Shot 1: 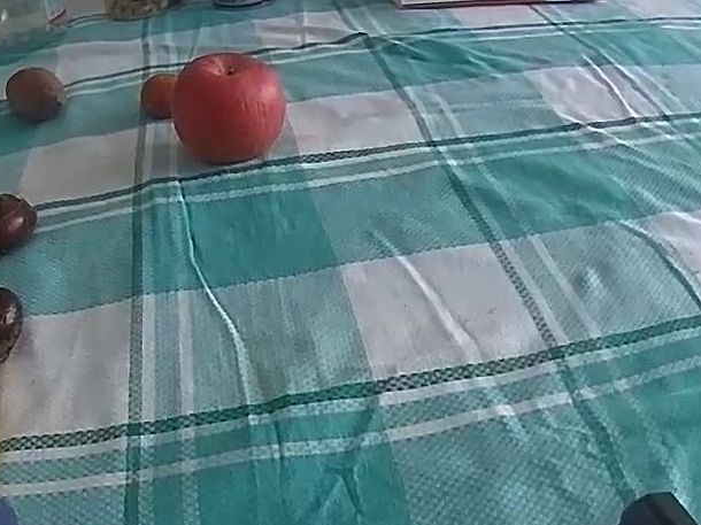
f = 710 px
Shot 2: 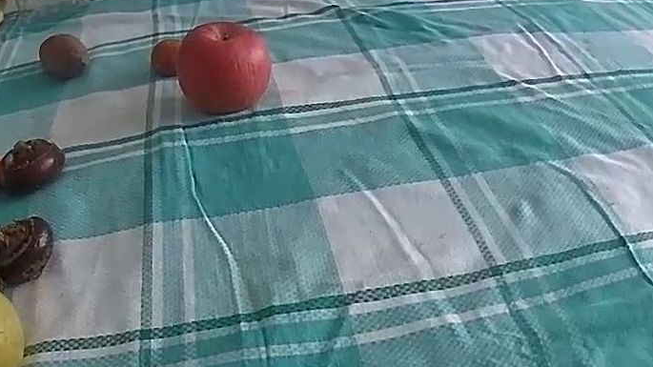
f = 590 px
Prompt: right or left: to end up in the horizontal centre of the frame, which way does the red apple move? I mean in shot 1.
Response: Right.

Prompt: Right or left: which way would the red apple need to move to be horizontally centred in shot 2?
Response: Right.

